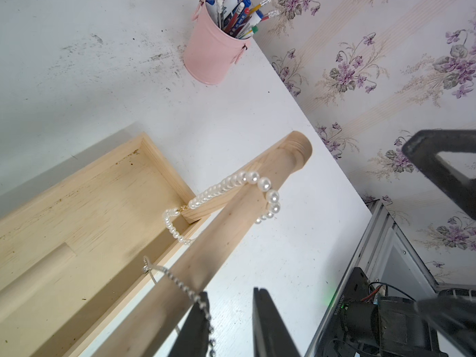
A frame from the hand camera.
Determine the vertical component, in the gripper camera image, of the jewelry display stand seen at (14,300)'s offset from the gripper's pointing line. down: 4.6 cm
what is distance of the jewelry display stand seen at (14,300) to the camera around 14.4 cm
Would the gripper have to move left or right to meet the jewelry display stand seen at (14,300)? left
